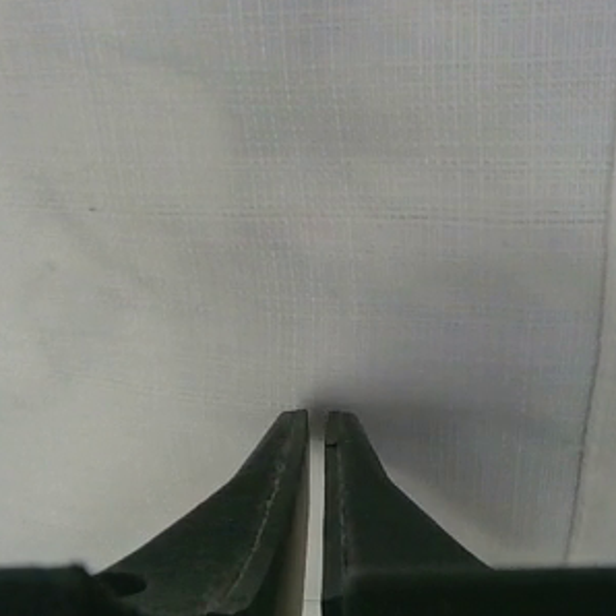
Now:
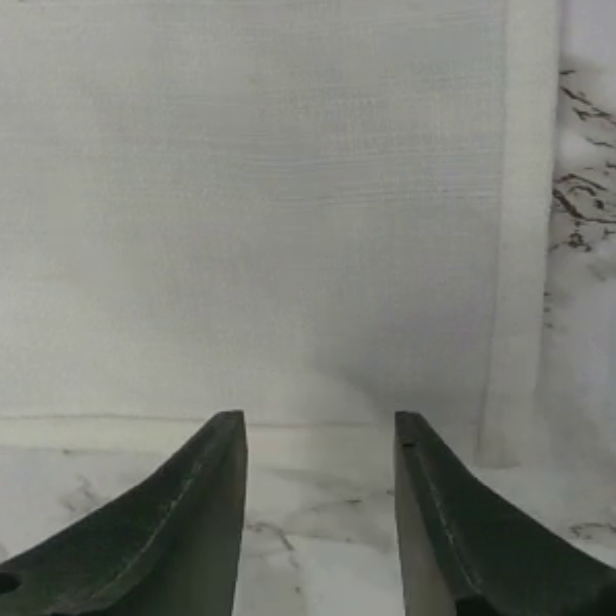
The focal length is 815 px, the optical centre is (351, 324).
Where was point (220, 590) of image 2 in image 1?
on the gripper
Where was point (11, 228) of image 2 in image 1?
[77, 351]
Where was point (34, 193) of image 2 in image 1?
[104, 319]
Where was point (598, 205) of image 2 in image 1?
out of view
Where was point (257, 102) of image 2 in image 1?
[354, 252]
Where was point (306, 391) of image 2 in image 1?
hidden
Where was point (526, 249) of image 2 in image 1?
out of view
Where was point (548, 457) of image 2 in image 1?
out of view
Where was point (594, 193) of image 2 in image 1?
out of view
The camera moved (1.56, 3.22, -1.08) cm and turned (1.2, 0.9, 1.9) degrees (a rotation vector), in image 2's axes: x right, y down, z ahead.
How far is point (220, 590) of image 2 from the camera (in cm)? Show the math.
Same point in image 1: it moves with the camera, so can't triangulate
Depth ≈ 12.5 cm
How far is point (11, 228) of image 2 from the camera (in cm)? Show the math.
Same point in image 1: (77, 351)
Lens distortion: small
With the camera's turn undone = (77, 351) rotated by (-1.2, -0.9, -1.9) degrees = (64, 378)
Disparity in y = 378 - 228 = 150 px
Pixels from centre = 378 - 324 = 54 px
Depth = (focal length * move down - pixels from centre * move ahead) / disparity = (815 * 3.22 - 54 * (-1.08)) / 150 = (2624.3 - (-58.32)) / 150 = 2682.62 / 150 = 17.9 cm
